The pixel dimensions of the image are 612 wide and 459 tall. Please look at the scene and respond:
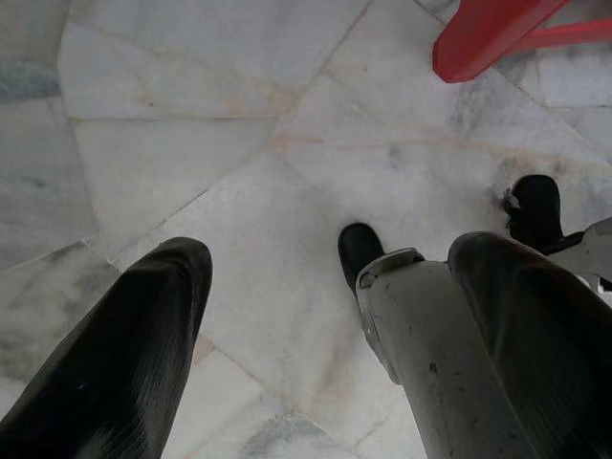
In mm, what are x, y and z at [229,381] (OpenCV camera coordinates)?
(-135, 255, 655)

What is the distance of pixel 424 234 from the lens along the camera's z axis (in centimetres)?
62.9

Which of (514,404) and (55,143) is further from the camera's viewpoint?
(55,143)

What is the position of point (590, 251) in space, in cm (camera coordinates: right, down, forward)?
(31.5, 2.5, 43.5)

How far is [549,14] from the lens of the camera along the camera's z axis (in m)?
0.411

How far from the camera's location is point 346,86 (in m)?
0.609

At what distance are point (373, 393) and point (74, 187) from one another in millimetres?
598

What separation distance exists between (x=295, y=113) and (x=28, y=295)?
1.780 ft

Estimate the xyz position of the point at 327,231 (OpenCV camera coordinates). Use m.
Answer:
(0.028, 0.004, 0.629)

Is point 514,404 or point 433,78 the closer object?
point 514,404

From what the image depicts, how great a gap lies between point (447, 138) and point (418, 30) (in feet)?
0.565

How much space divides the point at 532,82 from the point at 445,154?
0.568 feet

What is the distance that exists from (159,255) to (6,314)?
0.766m

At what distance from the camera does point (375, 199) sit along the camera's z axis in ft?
2.048

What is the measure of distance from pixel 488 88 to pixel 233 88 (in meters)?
0.399

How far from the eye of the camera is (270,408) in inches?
25.93

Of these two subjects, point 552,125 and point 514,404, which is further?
point 552,125

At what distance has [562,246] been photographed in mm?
497

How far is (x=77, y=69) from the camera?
24.29 inches

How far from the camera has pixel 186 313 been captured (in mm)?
80

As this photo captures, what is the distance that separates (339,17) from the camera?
0.599 m
